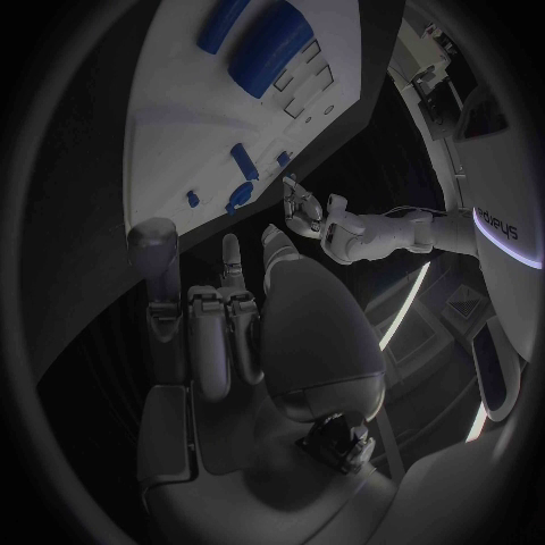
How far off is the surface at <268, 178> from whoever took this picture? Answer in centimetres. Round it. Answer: 38 cm
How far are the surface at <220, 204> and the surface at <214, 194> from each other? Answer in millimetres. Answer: 78 mm
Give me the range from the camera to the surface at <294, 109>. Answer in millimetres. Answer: 144 mm
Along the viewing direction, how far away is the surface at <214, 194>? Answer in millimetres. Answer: 238 mm
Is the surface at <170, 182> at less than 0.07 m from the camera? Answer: nope
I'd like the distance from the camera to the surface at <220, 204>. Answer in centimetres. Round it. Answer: 31 cm
